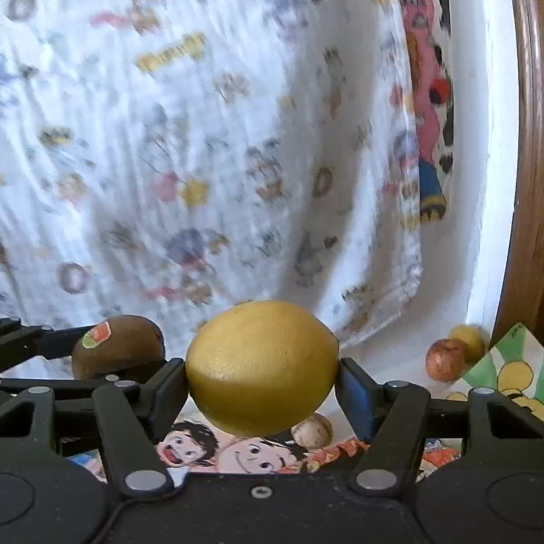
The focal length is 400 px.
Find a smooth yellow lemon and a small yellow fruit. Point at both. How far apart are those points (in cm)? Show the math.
Smooth yellow lemon: at (261, 367), depth: about 12.0 cm
Small yellow fruit: at (468, 337), depth: about 57.3 cm
Offset in the image plane: about 34.5 cm
Depth offset = 57.3 - 12.0 = 45.3 cm
Straight-line distance = sqrt(offset in the image plane^2 + depth offset^2) = sqrt(34.5^2 + 45.3^2) = 56.9 cm
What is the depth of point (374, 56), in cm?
40.8
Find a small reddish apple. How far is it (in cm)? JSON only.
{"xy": [445, 359], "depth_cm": 54.1}
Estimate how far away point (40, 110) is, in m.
0.320
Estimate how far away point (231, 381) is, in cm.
12.0
